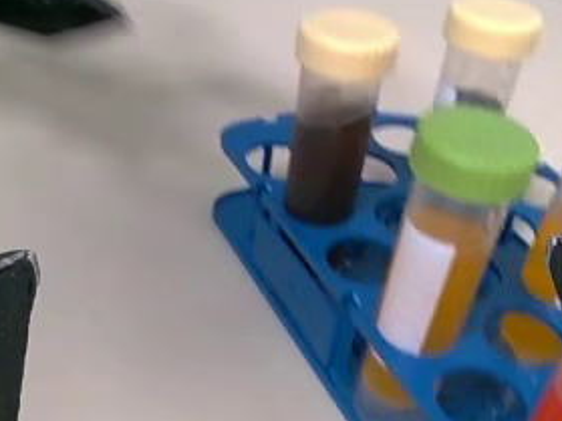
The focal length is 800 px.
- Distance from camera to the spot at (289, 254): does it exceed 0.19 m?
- Yes.
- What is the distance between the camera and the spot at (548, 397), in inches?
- Around 8.0 in.
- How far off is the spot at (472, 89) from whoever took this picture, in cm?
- Around 30.0 cm.
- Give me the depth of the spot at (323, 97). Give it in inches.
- Around 10.9 in.
